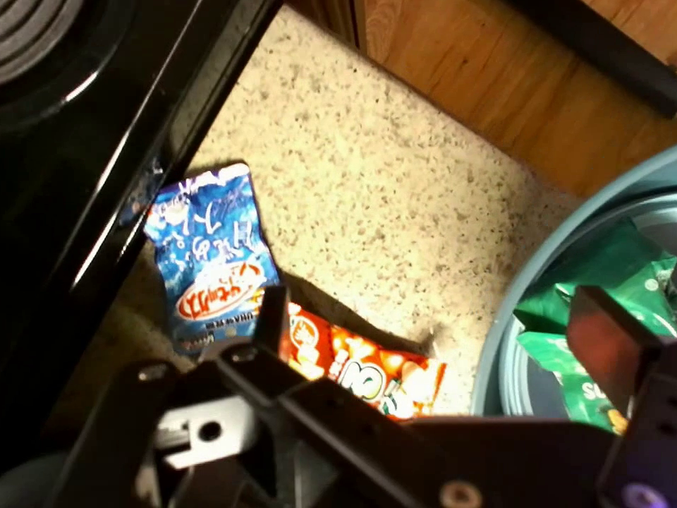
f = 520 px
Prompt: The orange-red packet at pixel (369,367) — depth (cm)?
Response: 36.3 cm

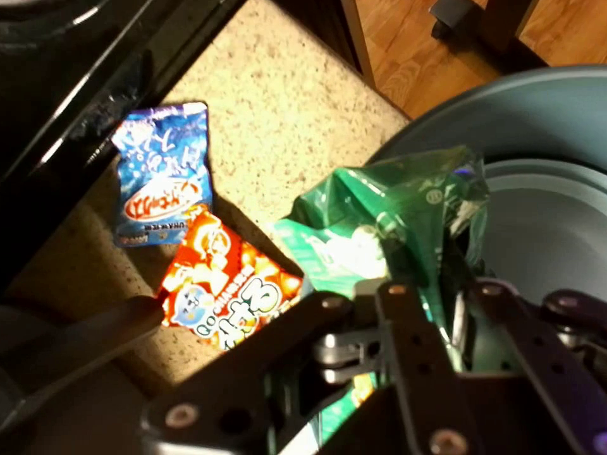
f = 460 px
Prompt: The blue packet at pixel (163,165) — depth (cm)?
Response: 39.5 cm

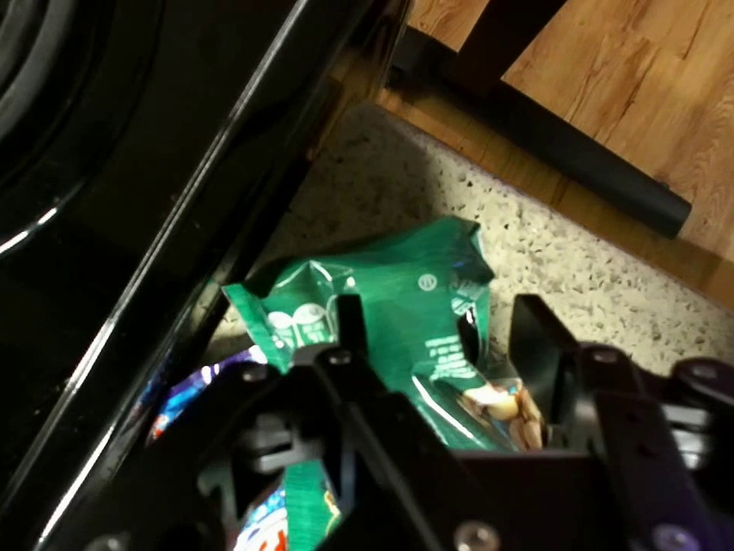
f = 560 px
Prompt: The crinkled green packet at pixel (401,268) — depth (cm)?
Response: 16.9 cm

